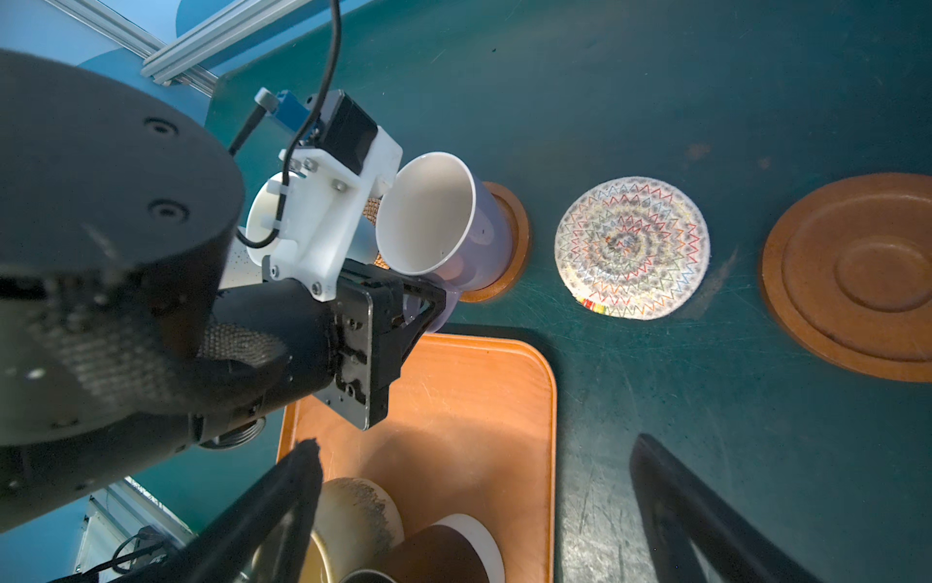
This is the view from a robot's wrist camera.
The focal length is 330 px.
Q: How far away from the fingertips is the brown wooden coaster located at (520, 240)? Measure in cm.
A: 21.2 centimeters
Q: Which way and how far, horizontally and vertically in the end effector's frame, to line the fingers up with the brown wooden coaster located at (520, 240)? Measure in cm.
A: right: 4.8 centimeters, down: 2.1 centimeters
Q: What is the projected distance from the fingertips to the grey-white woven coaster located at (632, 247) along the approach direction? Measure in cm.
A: 16.6 centimeters
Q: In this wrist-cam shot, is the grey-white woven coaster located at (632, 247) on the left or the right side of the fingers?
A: right
